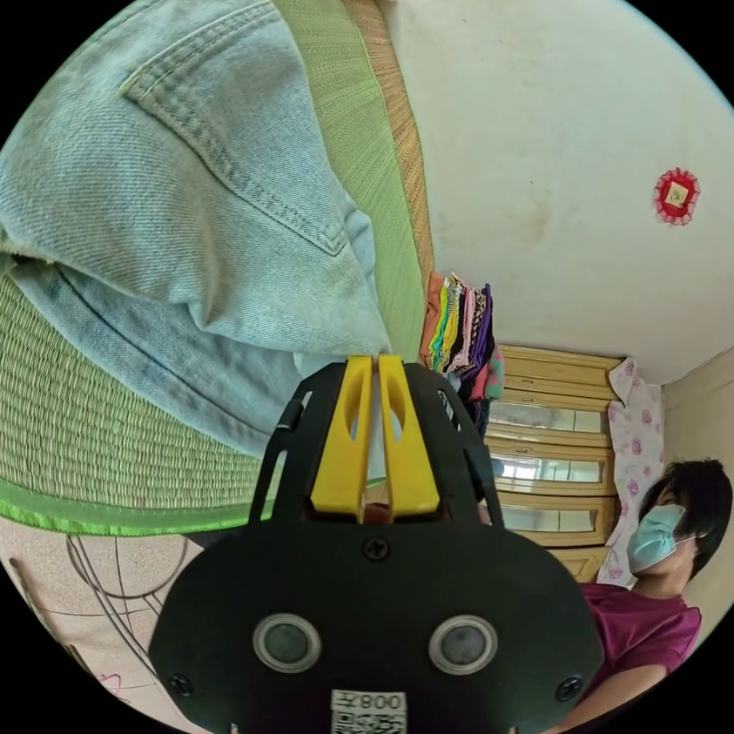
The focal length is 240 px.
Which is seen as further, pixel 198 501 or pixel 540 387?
pixel 540 387

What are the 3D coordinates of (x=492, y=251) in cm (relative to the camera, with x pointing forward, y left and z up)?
(105.3, -62.6, 58.2)

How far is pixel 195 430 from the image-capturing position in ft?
0.606

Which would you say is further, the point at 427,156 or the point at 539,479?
the point at 539,479

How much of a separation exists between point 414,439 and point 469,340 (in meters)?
1.067

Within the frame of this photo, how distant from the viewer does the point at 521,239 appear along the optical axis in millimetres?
915

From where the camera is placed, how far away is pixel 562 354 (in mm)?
1651

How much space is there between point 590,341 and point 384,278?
6.401 feet

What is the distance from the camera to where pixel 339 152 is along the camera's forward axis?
27.4 centimetres

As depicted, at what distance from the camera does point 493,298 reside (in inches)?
55.35

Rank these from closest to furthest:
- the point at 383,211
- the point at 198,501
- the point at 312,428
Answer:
the point at 312,428 < the point at 198,501 < the point at 383,211

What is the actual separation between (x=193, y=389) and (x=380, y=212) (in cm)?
46.7

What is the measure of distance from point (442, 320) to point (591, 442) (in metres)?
1.706

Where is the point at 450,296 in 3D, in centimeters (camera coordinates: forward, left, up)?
(110.2, -39.9, 33.7)

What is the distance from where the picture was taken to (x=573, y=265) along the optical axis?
3.029 feet

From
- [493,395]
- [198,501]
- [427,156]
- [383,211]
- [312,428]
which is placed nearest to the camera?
[312,428]

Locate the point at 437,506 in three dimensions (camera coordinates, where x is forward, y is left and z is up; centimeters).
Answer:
(6.2, -2.0, -4.0)

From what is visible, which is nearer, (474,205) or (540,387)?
(474,205)

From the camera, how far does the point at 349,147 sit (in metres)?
0.291

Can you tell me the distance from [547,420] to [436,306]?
138.7 cm

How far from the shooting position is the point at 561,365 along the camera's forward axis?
163.4cm

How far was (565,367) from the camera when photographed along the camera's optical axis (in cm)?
161.4

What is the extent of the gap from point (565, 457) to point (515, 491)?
49.2 centimetres
